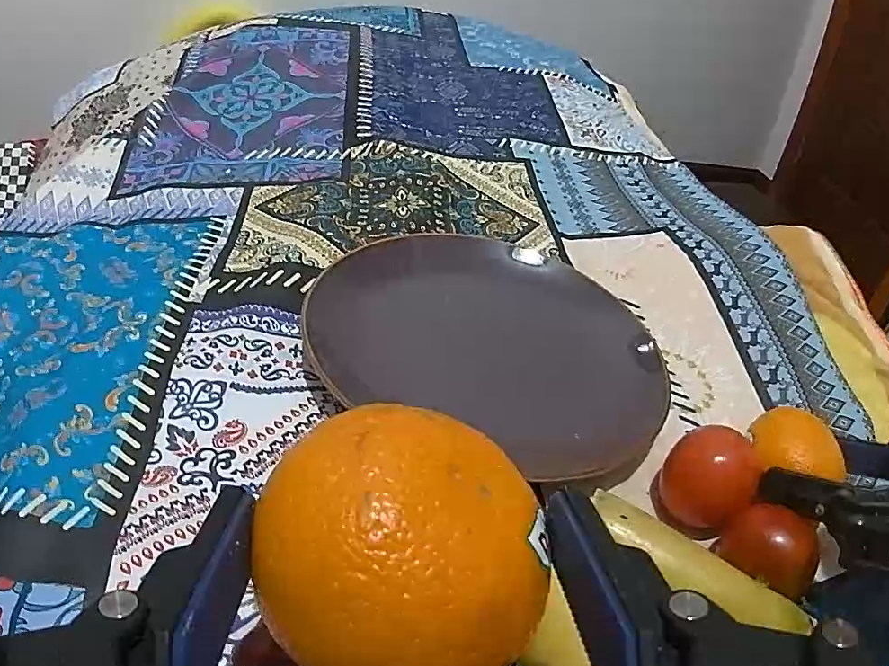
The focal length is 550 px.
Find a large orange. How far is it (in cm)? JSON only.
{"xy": [402, 579], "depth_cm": 9.0}
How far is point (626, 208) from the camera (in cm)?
43.7
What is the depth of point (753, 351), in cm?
30.7
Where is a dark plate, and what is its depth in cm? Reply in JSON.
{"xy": [492, 339], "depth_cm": 30.6}
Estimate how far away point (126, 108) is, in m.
0.502
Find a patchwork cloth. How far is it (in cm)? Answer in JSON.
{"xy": [77, 347], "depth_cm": 25.2}
